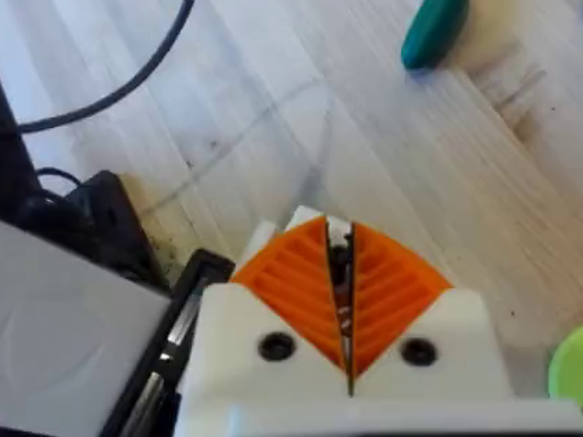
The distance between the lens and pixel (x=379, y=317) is 15 cm.
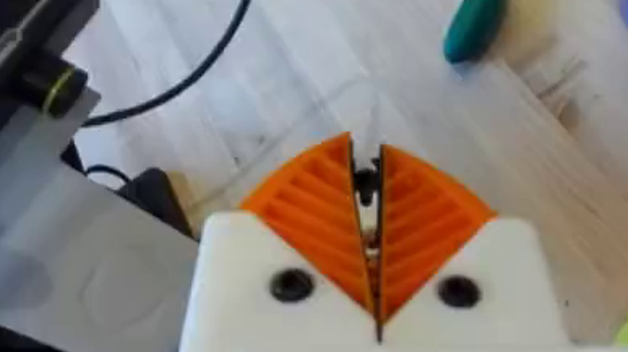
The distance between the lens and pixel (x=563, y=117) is 42 cm.
